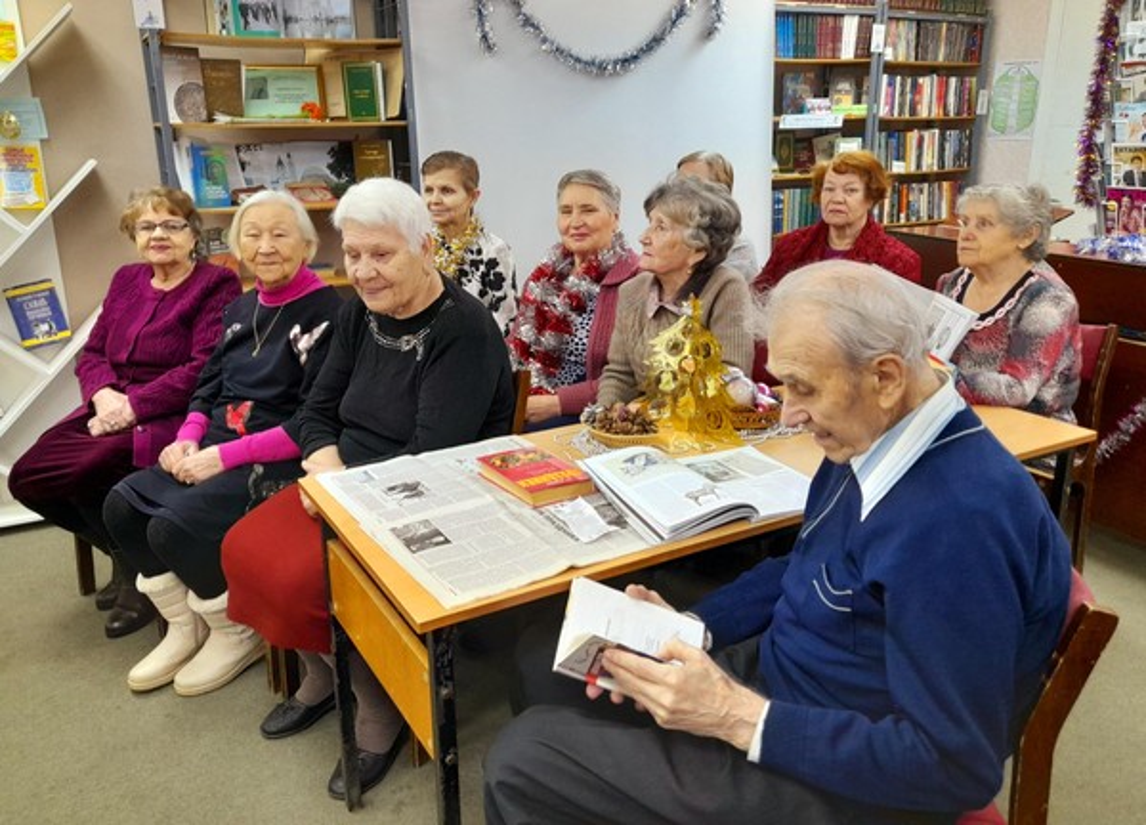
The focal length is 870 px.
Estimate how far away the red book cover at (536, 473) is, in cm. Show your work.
Opposite edges: (484, 454), (583, 495)
Physical size ≈ 20.5 cm
Size in the image = √((583 - 484)² + (495 - 454)²) = 107 px
Depth = focal length × physical size / size in the image = 870 × 20.5 / 107 = 166.7 cm
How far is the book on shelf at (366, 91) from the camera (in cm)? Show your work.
Opposite edges: (364, 61), (364, 121)
Physical size ≈ 25.5 cm
Size in the image = 121 - 61 = 60 px
Depth = focal length × physical size / size in the image = 870 × 25.5 / 60 = 369.8 cm
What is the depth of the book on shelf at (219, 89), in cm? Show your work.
Opposite edges: (212, 58), (212, 120)
Physical size ≈ 25.3 cm
Size in the image = 120 - 58 = 62 px
Depth = focal length × physical size / size in the image = 870 × 25.3 / 62 = 355.0 cm
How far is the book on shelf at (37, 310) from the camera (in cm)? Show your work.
Opposite edges: (27, 283), (48, 344)
Physical size ≈ 25.6 cm
Size in the image = √((48 - 27)² + (344 - 283)²) = 65 px
Depth = focal length × physical size / size in the image = 870 × 25.6 / 65 = 342.6 cm
